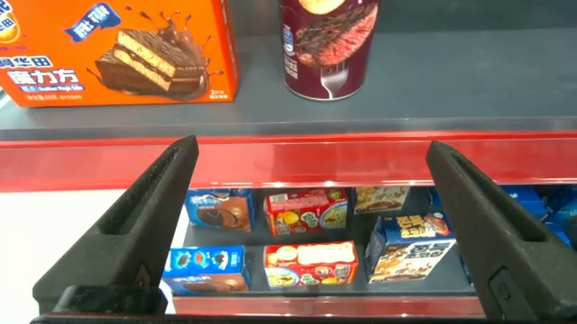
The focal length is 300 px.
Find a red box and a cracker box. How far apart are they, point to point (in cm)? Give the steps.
Red box: at (303, 211), depth ≈ 54.4 cm
Cracker box: at (301, 265), depth ≈ 46.9 cm
Offset in the image plane ≈ 7.5 cm
Depth offset = 54.4 − 46.9 = 7.5 cm
Distance = √(offset in the image plane² + depth offset²) = √(7.5² + 7.5²) = 10.6 cm
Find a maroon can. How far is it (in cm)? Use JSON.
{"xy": [327, 26], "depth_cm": 18.6}
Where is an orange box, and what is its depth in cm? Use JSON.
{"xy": [113, 52], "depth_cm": 20.1}
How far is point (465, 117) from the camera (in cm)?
20.8
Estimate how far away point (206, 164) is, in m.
0.21
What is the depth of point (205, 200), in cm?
54.6
